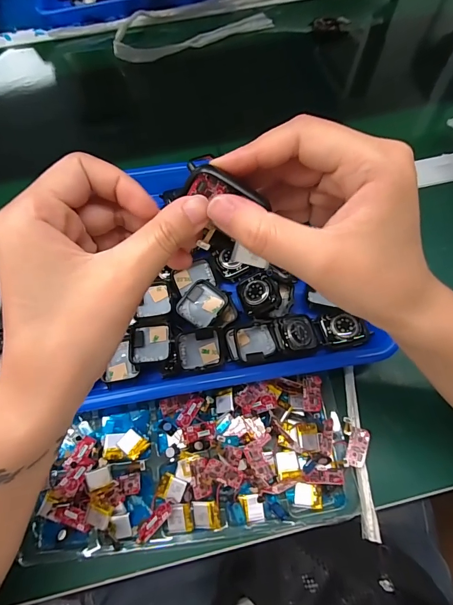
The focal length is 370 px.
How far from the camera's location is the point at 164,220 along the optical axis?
0.156 metres

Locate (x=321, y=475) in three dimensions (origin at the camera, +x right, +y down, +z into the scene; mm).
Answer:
(71, 131, 285)

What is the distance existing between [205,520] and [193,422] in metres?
0.071

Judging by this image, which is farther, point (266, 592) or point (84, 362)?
point (266, 592)

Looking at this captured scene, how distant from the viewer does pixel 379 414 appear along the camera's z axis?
1.088 feet

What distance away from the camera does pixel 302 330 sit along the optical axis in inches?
12.54

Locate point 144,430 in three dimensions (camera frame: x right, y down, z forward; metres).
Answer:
(-0.071, 0.108, 0.314)

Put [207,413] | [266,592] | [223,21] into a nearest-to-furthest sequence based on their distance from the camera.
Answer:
[207,413] < [266,592] < [223,21]

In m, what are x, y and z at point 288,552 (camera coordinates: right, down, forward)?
(0.061, 0.248, 0.374)

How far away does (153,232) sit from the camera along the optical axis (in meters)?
0.154

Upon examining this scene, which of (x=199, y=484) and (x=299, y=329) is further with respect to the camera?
(x=299, y=329)

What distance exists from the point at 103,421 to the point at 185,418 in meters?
0.072

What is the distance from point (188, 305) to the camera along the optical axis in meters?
0.333

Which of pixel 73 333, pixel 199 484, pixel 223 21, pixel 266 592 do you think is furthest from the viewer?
pixel 223 21

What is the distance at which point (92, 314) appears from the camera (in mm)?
141

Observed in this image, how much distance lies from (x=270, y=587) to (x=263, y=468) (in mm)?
171

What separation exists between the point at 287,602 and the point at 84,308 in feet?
1.244

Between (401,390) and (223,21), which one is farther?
(223,21)

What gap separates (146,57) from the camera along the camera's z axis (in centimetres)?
54.8

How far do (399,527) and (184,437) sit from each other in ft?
1.071

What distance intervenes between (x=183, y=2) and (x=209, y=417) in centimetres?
65.7

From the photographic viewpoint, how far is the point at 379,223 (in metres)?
0.154

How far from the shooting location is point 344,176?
0.155 meters
